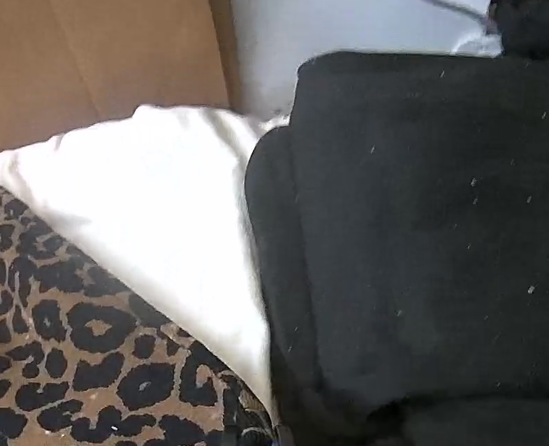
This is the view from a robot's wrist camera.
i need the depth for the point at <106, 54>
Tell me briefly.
About 14 in from the camera.
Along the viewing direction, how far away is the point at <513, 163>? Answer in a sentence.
The camera is 11 in from the point at <513, 163>.
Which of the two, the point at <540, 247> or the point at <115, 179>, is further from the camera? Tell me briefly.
The point at <115, 179>, by depth.
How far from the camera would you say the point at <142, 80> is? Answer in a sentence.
It's 15 in away.
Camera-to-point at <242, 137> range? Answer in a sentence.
It's about 14 in away.
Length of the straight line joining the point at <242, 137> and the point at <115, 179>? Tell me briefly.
Close to 3 in.
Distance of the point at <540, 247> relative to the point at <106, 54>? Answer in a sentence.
That's roughly 12 in.
